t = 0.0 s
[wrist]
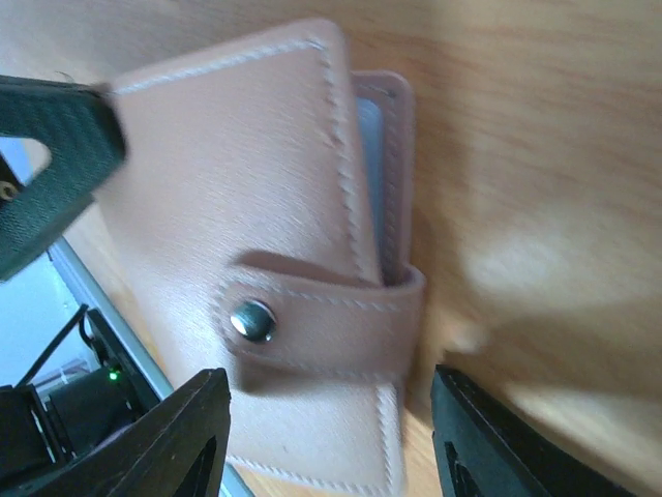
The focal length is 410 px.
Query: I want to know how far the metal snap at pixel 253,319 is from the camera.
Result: ~89 millimeters.
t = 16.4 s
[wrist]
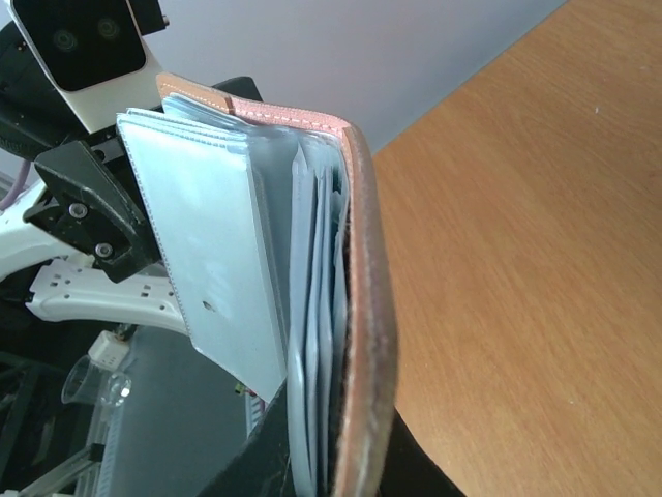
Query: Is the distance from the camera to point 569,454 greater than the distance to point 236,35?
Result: No.
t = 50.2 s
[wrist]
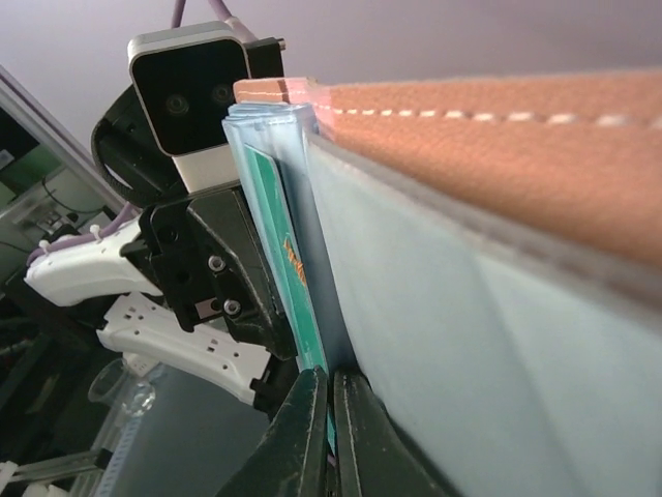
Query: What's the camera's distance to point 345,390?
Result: ~78 millimeters.
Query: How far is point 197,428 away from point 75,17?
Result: ~641 millimeters.
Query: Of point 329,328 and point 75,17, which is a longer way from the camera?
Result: Point 75,17.
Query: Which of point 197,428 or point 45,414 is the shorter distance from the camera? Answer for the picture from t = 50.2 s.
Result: Point 197,428.
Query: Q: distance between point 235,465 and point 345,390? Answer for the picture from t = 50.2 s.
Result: ~604 millimeters.
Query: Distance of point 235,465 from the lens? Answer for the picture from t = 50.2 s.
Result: ~588 millimeters.
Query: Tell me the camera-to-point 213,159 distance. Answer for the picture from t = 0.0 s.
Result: ~81 millimeters.
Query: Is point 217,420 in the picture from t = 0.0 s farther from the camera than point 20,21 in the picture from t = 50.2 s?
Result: No.
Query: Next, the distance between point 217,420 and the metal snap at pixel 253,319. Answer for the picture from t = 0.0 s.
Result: ~22 millimeters.
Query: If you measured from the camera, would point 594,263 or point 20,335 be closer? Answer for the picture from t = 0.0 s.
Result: Point 594,263.
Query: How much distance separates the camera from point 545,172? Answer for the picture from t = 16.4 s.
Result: ~449 millimeters.
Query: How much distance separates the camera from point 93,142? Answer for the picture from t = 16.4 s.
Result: ~188 millimeters.
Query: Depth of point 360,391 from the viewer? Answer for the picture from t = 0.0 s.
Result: ~92 millimeters.
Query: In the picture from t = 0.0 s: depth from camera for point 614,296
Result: ~62 millimeters.
